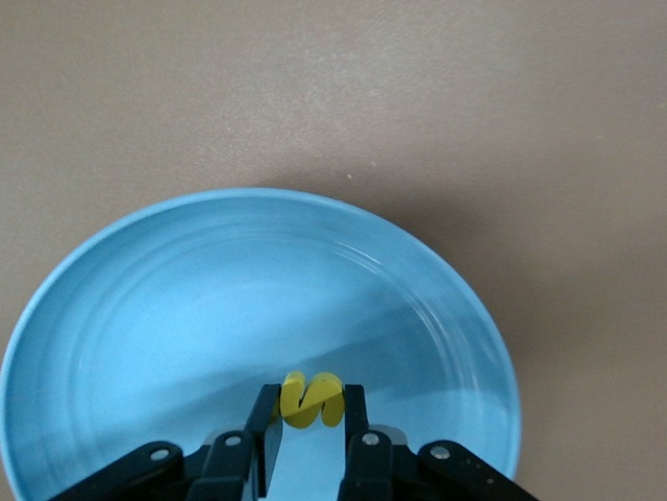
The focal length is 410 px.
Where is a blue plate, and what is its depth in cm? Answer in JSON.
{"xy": [126, 314], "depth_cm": 16.3}
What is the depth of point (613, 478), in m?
0.188
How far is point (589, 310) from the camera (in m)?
0.170
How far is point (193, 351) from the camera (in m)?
0.168
